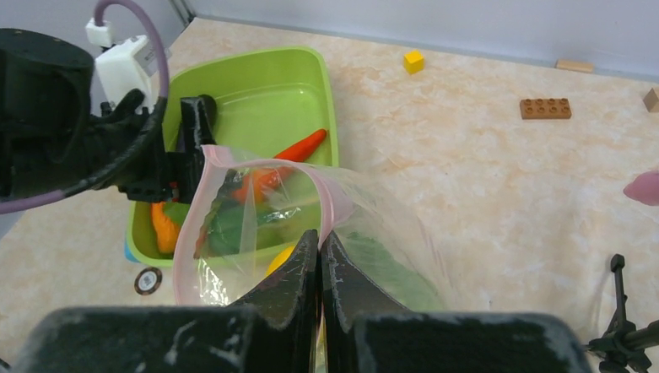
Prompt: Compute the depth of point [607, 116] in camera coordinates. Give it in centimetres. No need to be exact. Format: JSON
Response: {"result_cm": 52}

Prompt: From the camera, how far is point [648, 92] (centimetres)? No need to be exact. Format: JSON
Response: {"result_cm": 51}

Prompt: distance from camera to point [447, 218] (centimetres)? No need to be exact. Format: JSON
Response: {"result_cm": 48}

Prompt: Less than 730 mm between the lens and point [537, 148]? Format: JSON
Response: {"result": true}

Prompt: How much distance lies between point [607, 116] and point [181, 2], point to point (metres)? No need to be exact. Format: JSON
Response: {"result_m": 0.87}

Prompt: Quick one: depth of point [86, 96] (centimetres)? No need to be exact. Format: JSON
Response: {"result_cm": 26}

